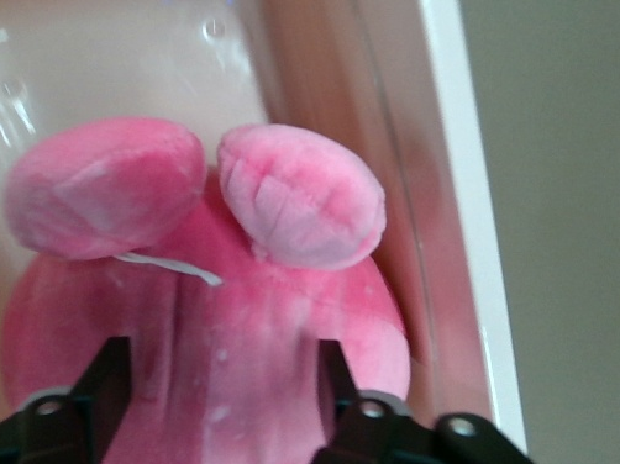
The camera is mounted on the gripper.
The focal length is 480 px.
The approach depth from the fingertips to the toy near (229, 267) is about 12 mm.
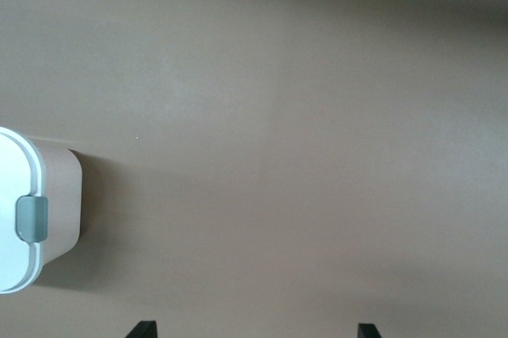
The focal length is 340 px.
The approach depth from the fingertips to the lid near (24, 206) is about 296 mm.
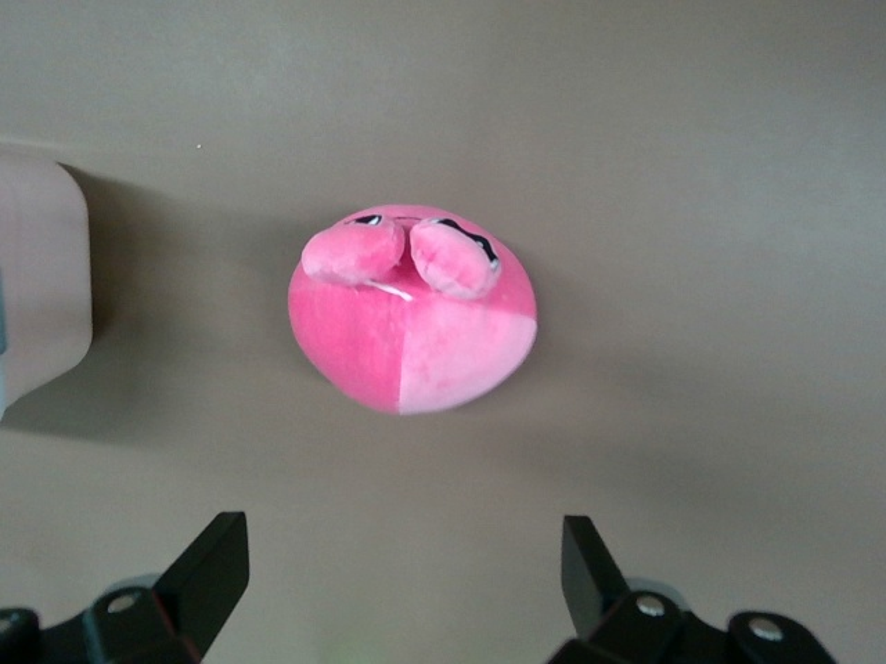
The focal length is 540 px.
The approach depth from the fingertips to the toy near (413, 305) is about 178 mm.
